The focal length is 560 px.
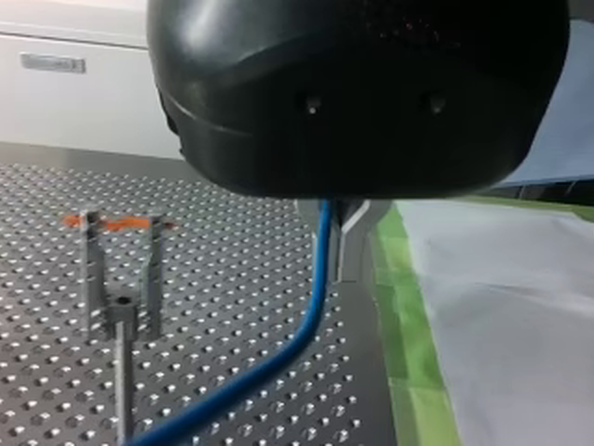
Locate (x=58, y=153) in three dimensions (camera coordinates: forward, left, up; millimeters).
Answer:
(674, 283, 82)

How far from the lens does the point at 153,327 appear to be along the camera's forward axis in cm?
24.7

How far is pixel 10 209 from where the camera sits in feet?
1.79

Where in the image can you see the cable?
(316, 279)

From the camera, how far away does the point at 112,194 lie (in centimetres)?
59.6

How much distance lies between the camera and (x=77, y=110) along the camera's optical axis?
1113 mm

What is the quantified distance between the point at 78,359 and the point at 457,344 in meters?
0.28

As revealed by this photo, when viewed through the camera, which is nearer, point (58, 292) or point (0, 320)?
point (0, 320)

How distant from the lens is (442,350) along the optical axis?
437 millimetres

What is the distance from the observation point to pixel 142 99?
3.637ft

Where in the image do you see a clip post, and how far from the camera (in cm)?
[121,301], 24.5 cm

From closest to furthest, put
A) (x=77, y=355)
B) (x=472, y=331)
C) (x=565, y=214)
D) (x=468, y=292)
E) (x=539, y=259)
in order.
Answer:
(x=77, y=355) → (x=472, y=331) → (x=468, y=292) → (x=539, y=259) → (x=565, y=214)

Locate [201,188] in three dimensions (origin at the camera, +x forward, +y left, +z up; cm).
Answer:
(63.4, 10.7, 3.9)

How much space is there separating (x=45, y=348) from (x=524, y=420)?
33.2 centimetres

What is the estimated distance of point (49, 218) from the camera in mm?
536

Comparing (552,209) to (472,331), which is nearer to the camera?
(472,331)

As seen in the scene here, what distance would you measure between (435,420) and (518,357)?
0.12 metres

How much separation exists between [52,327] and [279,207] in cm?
27.9

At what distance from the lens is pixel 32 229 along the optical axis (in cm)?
51.6
